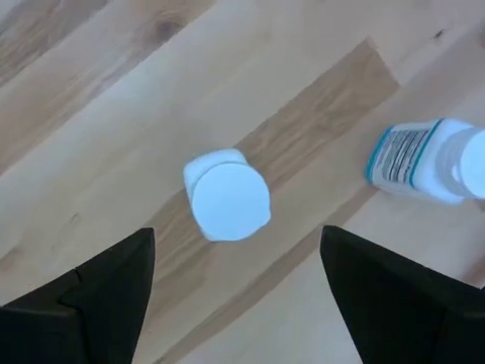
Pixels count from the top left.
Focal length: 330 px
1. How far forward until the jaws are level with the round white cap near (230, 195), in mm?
55mm.
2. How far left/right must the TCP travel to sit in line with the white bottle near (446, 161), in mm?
127mm to the right.
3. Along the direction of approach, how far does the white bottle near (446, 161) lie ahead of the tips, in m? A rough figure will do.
0.08m.
